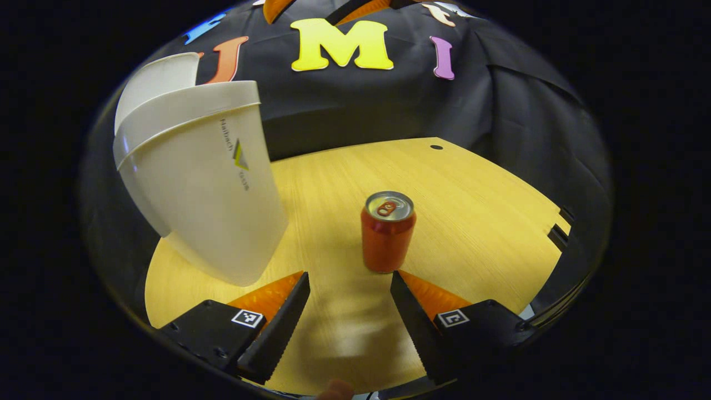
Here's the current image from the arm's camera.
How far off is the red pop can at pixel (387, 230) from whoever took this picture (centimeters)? 16.4cm
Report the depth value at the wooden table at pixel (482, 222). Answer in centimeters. 27.5cm
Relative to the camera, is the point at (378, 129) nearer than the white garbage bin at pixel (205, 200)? nope
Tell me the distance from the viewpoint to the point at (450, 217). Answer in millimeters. 296mm
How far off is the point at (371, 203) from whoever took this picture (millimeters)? 180mm
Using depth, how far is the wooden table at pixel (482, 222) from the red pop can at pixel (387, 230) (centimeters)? 24.3cm
